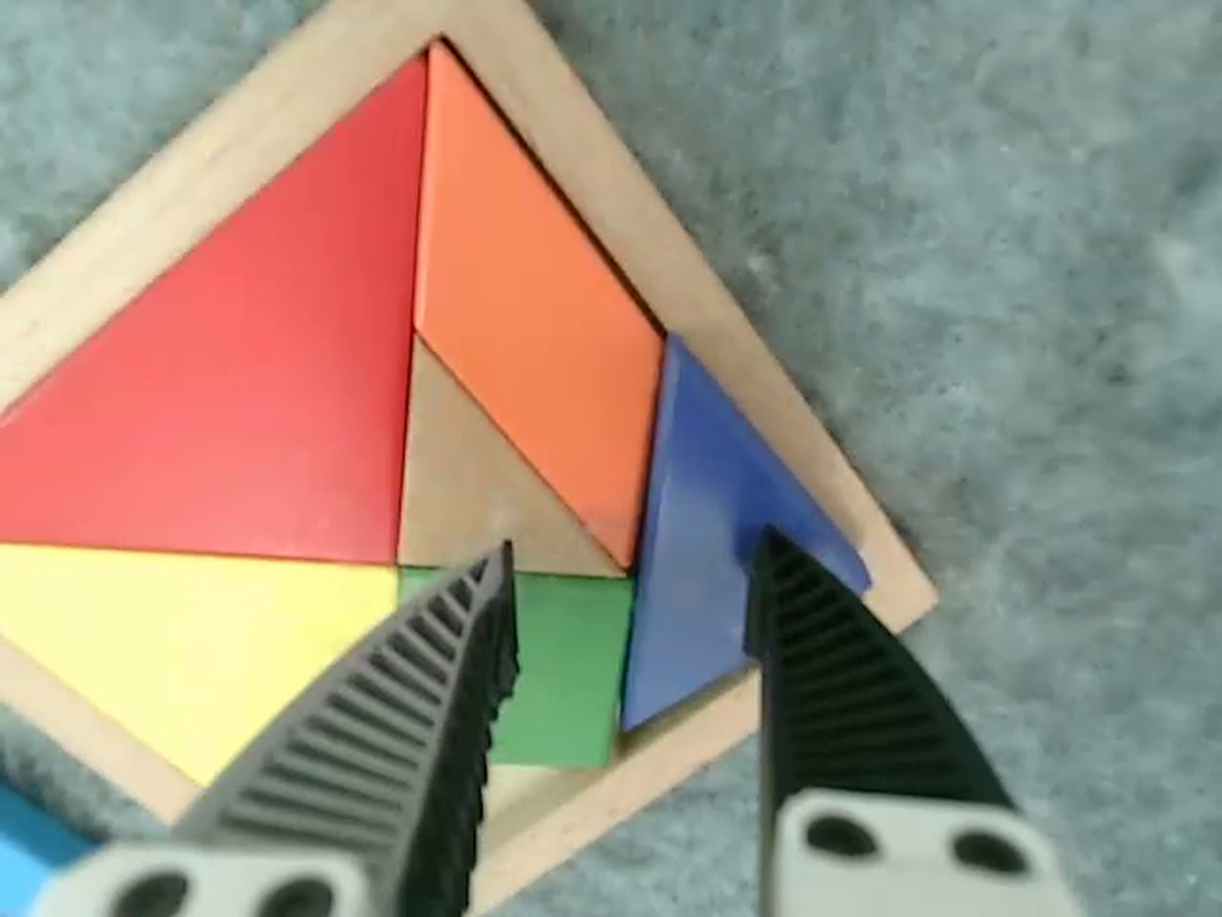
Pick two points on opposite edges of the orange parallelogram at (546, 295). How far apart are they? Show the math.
True span ≈ 2.5 cm
Opposite edges: (449, 368), (600, 255)
Apparent span = sqrt((600 - 449)^2 + (368 - 255)^2) = 189 px
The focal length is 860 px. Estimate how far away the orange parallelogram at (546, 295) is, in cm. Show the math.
Distance = focal length * true span / apparent span = 860 * 2.5 / 189 = 11.4 cm
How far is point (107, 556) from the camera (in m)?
0.12
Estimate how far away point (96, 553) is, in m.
0.12
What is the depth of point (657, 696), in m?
0.14
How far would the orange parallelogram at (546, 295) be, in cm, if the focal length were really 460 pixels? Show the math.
Distance = focal length * true span / apparent span = 460 * 2.5 / 189 = 6.1 cm
